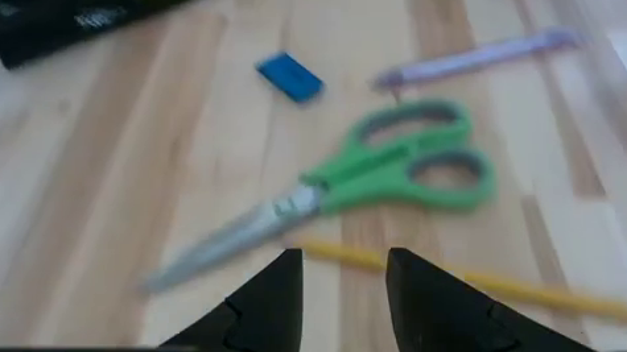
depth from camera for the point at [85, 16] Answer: 12.5 inches
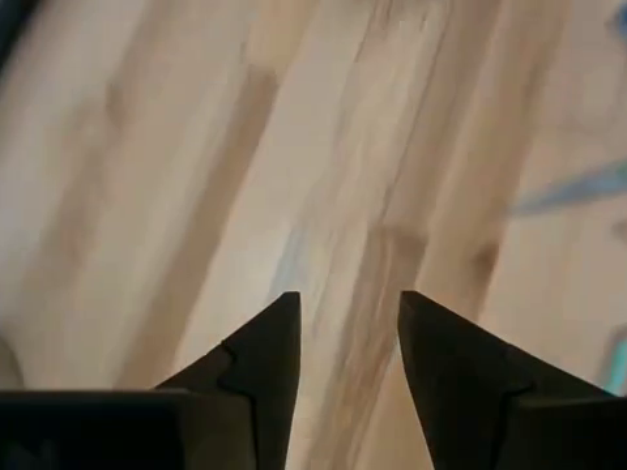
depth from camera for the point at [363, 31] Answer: 12.1 inches
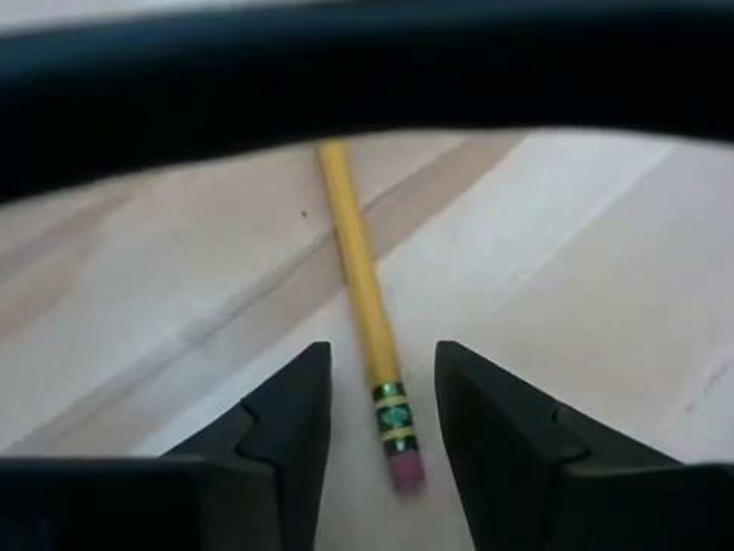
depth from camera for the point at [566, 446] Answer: 2.5 inches
